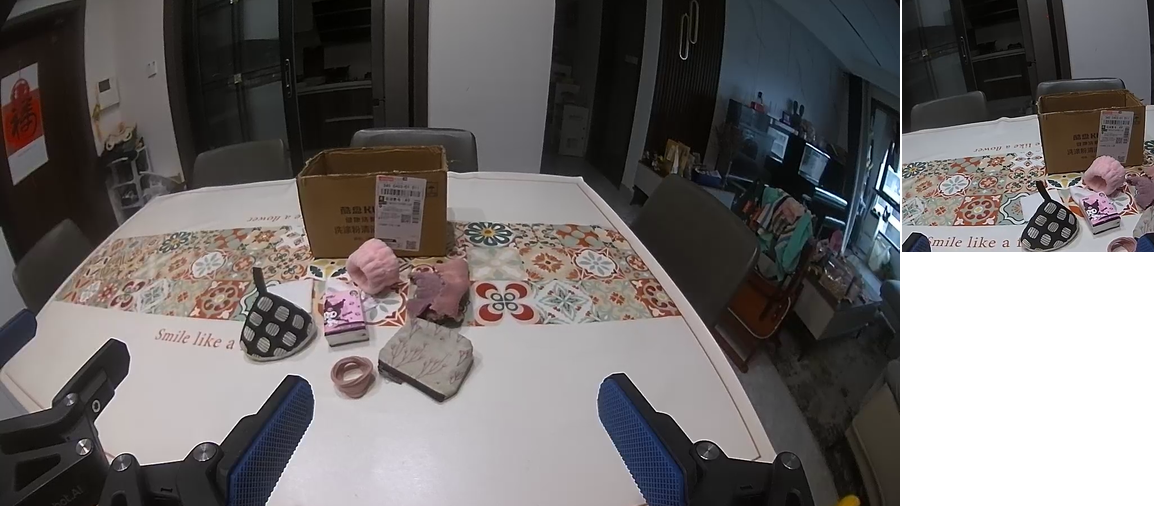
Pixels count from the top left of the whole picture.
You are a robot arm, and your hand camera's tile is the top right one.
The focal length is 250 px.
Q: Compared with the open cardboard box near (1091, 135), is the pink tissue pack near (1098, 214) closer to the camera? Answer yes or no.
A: yes
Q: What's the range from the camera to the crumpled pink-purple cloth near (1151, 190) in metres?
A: 0.428 meters
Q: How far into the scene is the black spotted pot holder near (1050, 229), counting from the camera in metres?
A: 0.364 meters
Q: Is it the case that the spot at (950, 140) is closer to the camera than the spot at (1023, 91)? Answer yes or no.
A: yes
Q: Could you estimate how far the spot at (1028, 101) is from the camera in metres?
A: 3.501 meters
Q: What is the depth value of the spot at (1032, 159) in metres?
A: 0.654 meters
